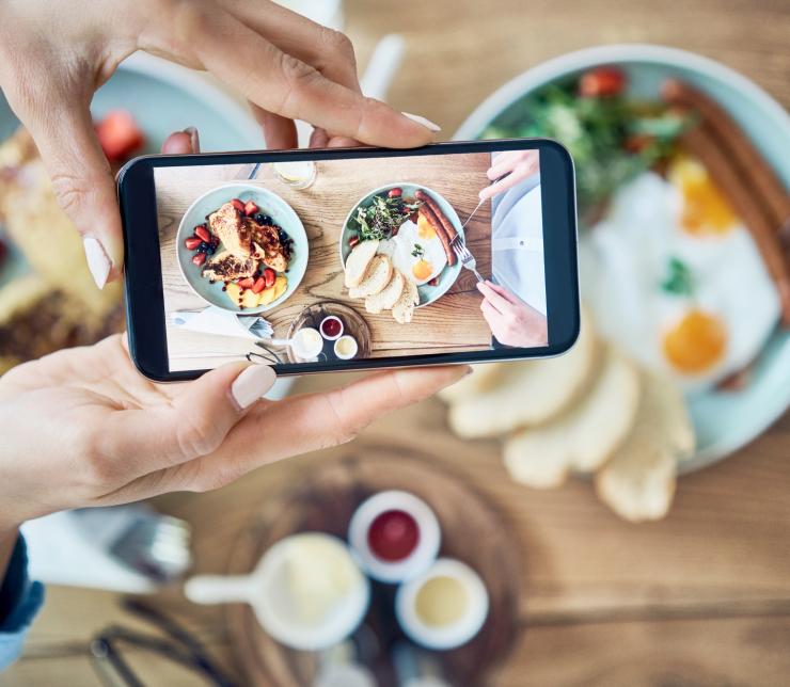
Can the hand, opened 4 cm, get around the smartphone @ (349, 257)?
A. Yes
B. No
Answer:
B. No
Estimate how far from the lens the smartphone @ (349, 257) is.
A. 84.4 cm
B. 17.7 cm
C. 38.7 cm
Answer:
C. 38.7 cm
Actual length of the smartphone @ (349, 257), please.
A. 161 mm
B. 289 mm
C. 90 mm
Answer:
A. 161 mm
